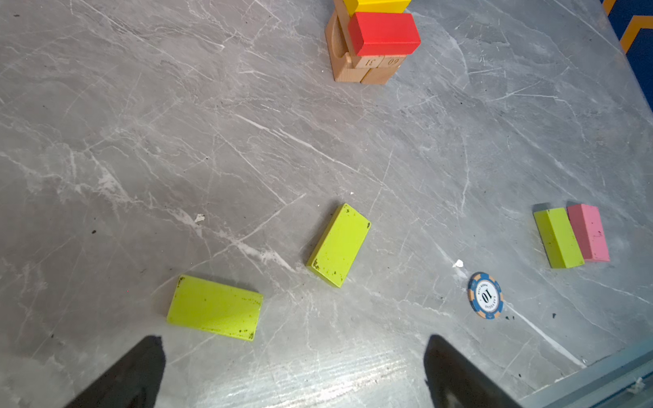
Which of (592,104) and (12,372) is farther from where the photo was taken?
(592,104)

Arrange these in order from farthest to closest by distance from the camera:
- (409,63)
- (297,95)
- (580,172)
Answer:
(580,172)
(409,63)
(297,95)

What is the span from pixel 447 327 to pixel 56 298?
0.31 m

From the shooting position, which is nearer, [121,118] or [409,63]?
[121,118]

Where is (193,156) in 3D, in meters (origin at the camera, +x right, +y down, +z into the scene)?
(-0.110, -0.037, 0.211)

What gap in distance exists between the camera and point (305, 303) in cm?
22.3

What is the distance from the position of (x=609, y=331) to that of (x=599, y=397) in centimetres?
6.7

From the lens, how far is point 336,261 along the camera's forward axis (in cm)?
22.5

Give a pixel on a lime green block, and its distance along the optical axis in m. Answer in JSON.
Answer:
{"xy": [215, 307], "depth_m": 0.183}

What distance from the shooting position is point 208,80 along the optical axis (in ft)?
0.75

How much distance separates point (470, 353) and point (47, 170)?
37.6cm

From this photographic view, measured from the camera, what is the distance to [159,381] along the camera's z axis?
0.289 feet

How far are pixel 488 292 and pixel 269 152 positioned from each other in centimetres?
24.9

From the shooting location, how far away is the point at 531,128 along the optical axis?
383mm

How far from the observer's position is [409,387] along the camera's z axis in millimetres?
242

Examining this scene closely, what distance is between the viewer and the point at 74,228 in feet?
0.56

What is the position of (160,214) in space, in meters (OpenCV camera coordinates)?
(-0.127, 0.007, 0.193)

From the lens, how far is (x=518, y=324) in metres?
0.30
